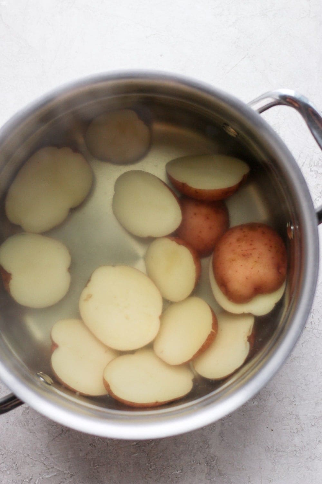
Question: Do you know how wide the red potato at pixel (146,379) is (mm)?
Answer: Approx. 42mm

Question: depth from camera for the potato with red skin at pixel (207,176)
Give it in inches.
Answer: Approx. 17.2in

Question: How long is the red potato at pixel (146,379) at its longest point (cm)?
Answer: Approx. 6.6cm

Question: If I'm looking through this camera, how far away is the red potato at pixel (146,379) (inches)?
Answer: Approx. 16.4in

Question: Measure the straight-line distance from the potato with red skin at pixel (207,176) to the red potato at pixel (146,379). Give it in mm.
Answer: Approx. 160mm

